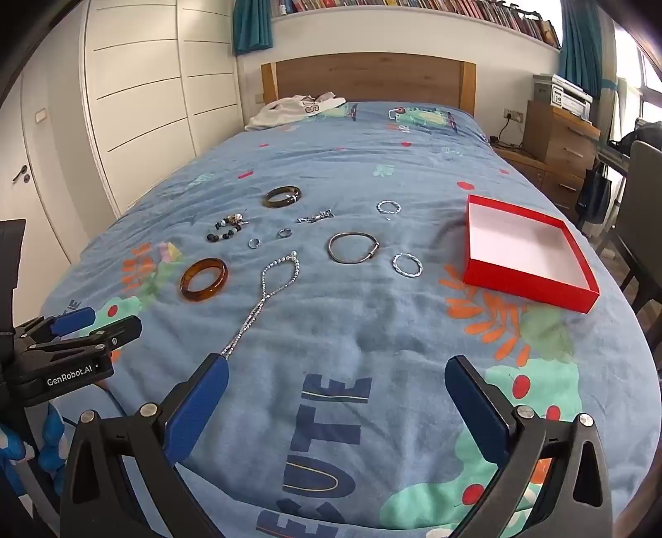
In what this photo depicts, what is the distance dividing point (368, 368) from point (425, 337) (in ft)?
0.217

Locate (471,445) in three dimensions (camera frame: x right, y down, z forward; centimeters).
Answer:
(11.0, 13.4, 15.7)

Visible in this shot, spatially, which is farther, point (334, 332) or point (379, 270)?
point (379, 270)

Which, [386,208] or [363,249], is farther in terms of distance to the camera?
[386,208]

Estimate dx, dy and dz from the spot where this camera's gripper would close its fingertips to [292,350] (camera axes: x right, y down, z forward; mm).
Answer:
(-44, 30, 109)

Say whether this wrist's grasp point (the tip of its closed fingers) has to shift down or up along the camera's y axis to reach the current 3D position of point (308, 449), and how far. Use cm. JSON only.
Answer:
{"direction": "down", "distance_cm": 9.9}

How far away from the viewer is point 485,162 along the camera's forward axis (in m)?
0.699

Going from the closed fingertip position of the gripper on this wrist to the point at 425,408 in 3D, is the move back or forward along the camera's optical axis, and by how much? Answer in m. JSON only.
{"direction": "forward", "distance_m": 0.057}

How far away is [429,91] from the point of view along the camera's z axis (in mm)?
1301

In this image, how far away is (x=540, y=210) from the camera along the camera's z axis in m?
0.428

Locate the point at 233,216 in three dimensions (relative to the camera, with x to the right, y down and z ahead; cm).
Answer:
(-18.6, -11.8, 42.1)

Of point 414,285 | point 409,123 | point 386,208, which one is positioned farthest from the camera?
point 409,123

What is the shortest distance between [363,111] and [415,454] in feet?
5.029

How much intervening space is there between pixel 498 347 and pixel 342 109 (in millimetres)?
1492

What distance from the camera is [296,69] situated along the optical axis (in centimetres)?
138.0

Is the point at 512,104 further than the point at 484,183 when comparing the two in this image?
Yes

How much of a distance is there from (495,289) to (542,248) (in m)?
0.174

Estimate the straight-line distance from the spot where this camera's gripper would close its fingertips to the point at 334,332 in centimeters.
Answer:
12.1

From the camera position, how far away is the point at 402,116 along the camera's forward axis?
1.147m

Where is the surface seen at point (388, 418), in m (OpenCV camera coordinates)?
(0.042, 0.112, 0.185)

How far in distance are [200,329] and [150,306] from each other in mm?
113

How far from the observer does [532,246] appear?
1.095ft

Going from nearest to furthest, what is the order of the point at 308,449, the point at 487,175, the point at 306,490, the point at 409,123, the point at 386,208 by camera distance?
the point at 306,490
the point at 308,449
the point at 386,208
the point at 487,175
the point at 409,123

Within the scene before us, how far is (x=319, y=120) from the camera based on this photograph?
3.946 ft

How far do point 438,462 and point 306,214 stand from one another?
396mm

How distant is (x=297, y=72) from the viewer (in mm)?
1391

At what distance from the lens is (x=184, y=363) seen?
22.8 centimetres
